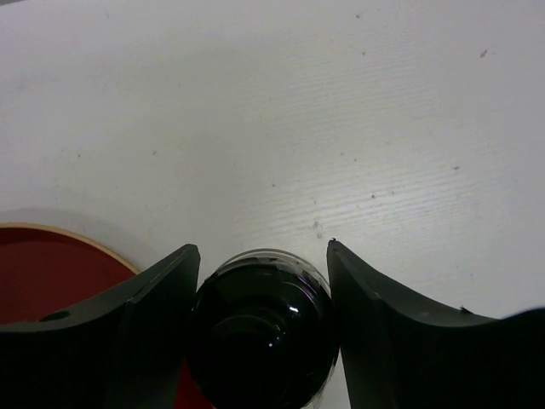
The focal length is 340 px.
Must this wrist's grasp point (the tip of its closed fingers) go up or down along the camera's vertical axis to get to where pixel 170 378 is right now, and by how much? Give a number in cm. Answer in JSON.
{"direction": "down", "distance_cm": 3.5}

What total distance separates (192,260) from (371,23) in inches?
9.11

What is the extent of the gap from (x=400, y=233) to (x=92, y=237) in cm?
22.1

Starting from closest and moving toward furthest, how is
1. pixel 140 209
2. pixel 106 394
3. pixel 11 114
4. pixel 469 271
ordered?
pixel 106 394 → pixel 469 271 → pixel 140 209 → pixel 11 114

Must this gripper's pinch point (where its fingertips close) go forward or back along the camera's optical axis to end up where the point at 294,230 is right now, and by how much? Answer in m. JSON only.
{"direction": "forward", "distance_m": 0.085}

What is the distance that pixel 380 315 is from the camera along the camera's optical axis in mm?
73

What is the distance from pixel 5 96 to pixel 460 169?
0.36m

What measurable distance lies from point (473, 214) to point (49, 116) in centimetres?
32.7

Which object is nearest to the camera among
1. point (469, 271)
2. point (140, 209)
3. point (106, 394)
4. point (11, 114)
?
point (106, 394)

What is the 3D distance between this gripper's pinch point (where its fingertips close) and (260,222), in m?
0.09

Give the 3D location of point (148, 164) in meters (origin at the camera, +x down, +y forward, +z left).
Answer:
(-0.032, 0.251, 0.094)

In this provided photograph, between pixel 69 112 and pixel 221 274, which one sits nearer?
pixel 221 274

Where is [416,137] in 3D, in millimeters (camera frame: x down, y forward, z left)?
(-50, 239, -102)

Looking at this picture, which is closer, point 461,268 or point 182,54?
point 461,268

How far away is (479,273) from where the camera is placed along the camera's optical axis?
0.22 m

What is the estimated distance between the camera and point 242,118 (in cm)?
25.1

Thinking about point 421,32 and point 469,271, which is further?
point 421,32

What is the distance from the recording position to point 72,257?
23.9cm

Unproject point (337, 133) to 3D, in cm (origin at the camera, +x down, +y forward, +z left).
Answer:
(-5.4, 24.4, -4.6)

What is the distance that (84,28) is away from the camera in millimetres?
277

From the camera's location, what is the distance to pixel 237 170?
0.802ft

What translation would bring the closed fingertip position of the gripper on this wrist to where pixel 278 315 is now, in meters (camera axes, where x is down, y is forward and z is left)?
(0.012, -0.052, -0.006)

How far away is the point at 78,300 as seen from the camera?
235 mm

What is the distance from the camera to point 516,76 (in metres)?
0.24

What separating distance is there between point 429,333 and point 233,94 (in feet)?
0.78

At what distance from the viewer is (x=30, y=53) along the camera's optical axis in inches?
10.88

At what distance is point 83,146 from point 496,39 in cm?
32.3
